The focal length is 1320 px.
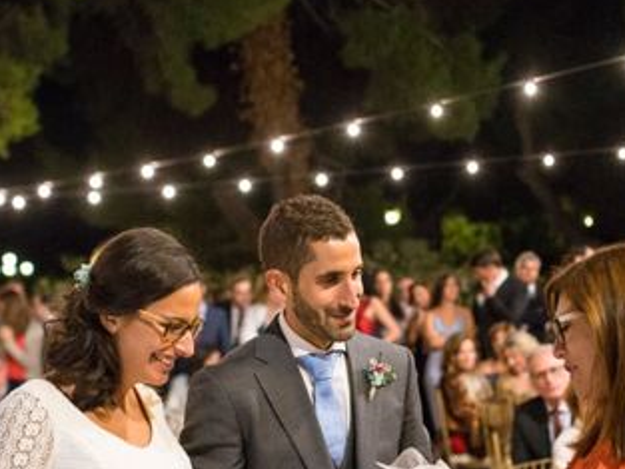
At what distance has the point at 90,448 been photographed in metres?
2.42

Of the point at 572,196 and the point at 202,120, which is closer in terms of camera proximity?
the point at 202,120

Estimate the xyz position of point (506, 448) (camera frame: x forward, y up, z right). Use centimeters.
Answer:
(817, -133, 121)

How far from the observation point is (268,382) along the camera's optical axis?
283cm

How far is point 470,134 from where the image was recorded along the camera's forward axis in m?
18.1

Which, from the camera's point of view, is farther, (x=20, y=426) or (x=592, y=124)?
(x=592, y=124)

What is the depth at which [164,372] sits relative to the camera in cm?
256

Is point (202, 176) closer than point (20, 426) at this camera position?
No

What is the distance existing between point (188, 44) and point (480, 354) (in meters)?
8.39

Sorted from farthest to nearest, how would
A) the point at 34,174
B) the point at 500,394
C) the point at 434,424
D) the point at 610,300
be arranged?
the point at 34,174 > the point at 434,424 > the point at 500,394 > the point at 610,300

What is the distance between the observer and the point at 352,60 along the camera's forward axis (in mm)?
18165

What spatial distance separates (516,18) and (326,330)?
71.9 ft

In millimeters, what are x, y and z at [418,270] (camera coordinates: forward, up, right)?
(19506, -532, 1564)

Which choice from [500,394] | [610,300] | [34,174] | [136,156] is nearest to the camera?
[610,300]

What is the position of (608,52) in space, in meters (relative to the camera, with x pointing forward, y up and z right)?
(23.12, 3.16, 5.15)

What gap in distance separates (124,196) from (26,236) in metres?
11.7

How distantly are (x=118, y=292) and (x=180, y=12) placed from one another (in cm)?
1514

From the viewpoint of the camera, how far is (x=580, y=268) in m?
2.27

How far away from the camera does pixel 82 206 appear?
22.4 meters

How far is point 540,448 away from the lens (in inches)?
249

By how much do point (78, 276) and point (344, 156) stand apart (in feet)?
58.1

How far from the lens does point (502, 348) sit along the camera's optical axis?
8.77m

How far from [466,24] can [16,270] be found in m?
15.6
